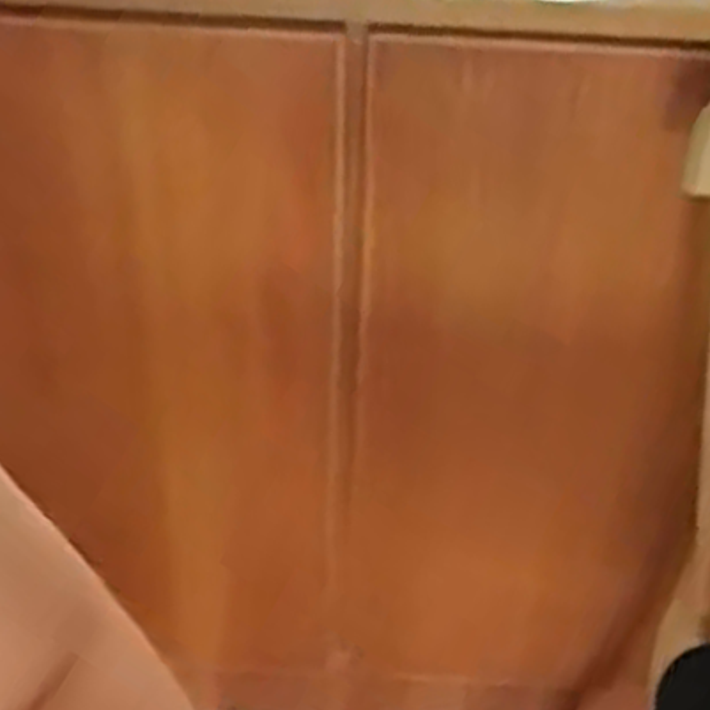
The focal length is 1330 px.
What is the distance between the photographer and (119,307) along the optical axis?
3.381 feet

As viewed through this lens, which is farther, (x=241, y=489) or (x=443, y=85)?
(x=241, y=489)

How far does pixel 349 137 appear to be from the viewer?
0.943 metres

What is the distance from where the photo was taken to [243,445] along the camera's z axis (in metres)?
1.075

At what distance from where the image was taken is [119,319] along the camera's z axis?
103.6 centimetres

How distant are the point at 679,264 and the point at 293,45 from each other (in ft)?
0.998

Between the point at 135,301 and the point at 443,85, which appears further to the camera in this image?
the point at 135,301

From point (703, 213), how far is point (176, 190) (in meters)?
0.378

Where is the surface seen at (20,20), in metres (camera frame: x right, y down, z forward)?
(-0.233, -0.233, 0.916)

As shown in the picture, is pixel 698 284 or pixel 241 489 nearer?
pixel 698 284

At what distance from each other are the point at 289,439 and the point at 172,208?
0.704ft

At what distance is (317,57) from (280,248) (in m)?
0.157

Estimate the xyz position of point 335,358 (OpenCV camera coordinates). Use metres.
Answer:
(-0.015, 0.002, 1.040)

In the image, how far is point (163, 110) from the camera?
36.91 inches

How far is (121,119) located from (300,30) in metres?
0.148

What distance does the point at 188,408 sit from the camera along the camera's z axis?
1.065 m

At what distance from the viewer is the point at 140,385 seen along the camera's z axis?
3.480ft

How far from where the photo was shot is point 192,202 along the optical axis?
978 mm

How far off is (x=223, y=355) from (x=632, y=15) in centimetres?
40.7

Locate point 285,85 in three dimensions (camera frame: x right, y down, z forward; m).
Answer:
(-0.049, -0.189, 0.921)

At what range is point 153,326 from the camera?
40.79 inches
